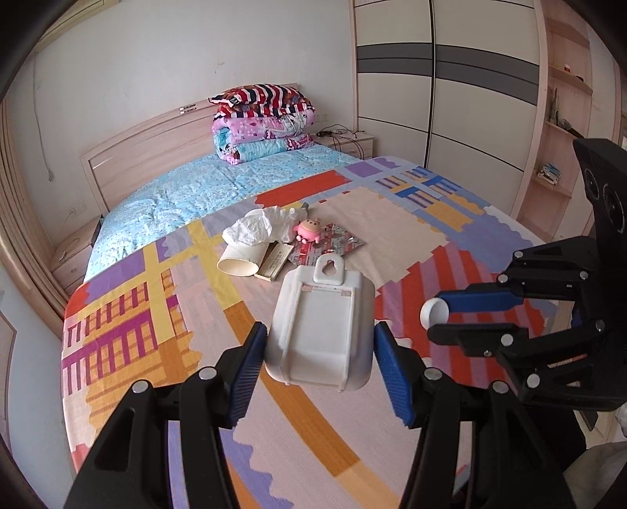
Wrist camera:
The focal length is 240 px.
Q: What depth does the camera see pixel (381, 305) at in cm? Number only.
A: 24.2
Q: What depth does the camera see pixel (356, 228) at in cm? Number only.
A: 33.5
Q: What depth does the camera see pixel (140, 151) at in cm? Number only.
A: 119.9
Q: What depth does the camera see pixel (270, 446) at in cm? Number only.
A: 14.8
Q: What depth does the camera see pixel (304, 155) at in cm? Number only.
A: 137.4
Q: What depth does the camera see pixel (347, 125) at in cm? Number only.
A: 208.2
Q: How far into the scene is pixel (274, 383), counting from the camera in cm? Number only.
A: 18.8
